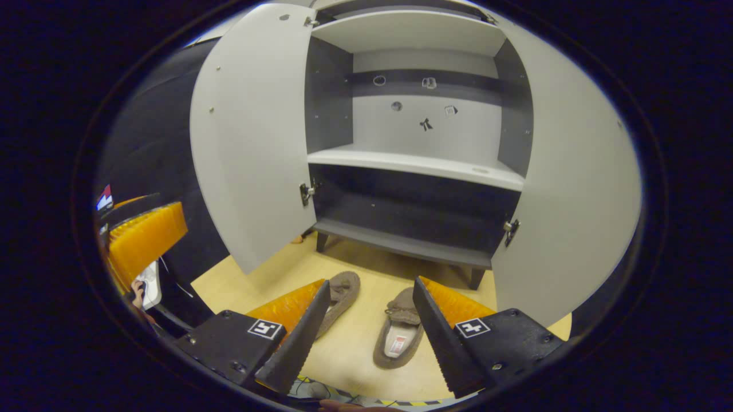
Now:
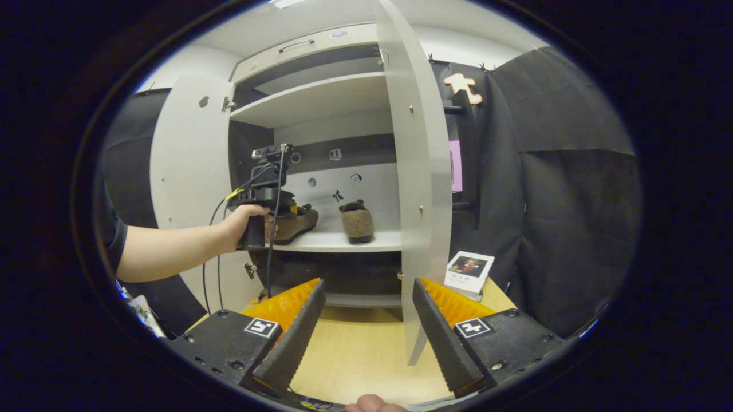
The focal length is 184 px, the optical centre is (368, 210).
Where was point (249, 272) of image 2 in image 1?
[304, 197]
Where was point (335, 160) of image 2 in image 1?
[428, 88]
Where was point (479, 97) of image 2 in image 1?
out of view
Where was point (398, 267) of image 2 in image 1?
[478, 221]
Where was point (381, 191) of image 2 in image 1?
[478, 129]
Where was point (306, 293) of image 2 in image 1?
on the gripper
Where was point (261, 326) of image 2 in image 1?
on the gripper
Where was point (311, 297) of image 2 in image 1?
on the gripper
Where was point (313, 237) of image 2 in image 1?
[403, 160]
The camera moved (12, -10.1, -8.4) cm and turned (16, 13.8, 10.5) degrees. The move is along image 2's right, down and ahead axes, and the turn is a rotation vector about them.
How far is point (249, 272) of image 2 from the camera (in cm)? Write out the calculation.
Same point in image 1: (304, 197)
Lens distortion: too large to triangulate
Depth by eye ~ 45.6 cm
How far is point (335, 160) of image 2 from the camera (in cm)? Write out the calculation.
Same point in image 1: (428, 88)
Lens distortion: too large to triangulate
Depth by eye ~ 64.8 cm
